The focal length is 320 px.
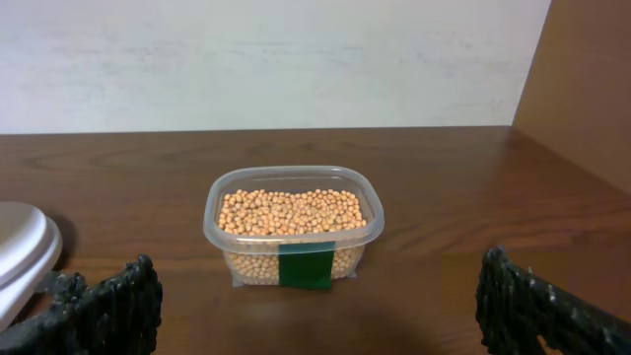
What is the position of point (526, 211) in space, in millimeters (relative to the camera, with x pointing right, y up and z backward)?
(293, -49, -432)

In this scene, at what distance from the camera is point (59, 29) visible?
1.568 ft

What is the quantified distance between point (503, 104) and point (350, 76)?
13.62 inches

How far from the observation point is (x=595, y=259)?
35.5 cm

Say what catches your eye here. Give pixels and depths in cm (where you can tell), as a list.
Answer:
- beans (291, 209): 31.4 cm
- clear container (213, 222)

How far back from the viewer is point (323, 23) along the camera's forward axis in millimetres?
534

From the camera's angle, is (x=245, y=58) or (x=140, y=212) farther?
(x=245, y=58)

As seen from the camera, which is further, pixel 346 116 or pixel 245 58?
pixel 346 116

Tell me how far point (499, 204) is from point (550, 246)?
0.09 m

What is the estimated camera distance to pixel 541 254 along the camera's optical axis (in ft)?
1.18

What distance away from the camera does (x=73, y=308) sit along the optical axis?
0.07 m

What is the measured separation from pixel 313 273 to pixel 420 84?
47.3 cm

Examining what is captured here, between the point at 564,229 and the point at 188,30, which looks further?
the point at 188,30

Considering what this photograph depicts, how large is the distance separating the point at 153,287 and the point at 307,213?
22.0 centimetres

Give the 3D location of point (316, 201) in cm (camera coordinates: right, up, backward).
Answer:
(0.5, -2.6, -32.7)

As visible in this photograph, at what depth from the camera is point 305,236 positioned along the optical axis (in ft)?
0.85

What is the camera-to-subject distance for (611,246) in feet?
1.23

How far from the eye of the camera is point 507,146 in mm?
606
